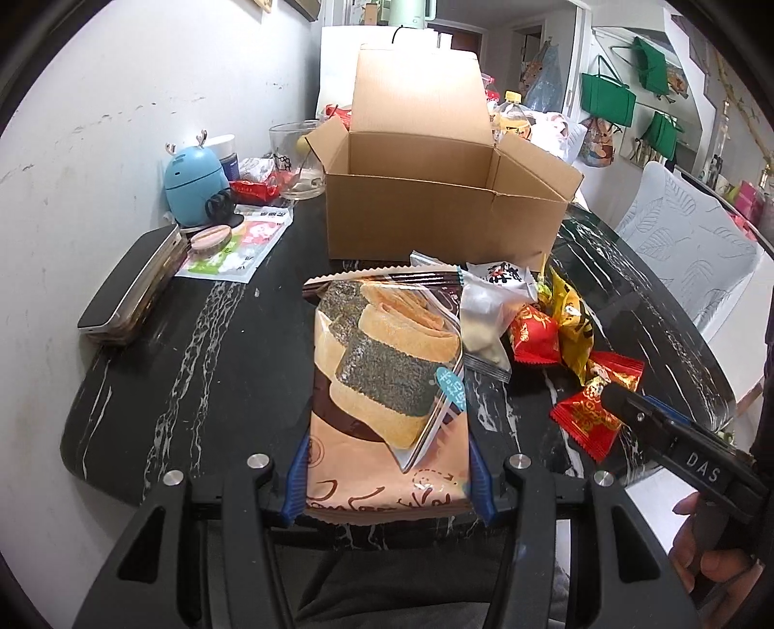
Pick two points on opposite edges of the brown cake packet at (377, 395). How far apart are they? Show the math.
Actual size ≈ 5.1 cm
Opposite edges: (312, 397), (464, 393)
Apparent size = √((464 - 312)² + (397 - 393)²) = 152 px
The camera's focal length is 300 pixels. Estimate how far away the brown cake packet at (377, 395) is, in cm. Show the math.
Distance from the camera = focal length · actual size / apparent size = 300 · 5.1 / 152 = 10.1 cm
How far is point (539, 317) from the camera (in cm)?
19.2
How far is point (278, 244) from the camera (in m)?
0.299
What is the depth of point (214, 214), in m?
0.298
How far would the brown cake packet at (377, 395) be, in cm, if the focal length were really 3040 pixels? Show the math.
Distance from the camera = focal length · actual size / apparent size = 3040 · 5.1 / 152 = 102.0 cm
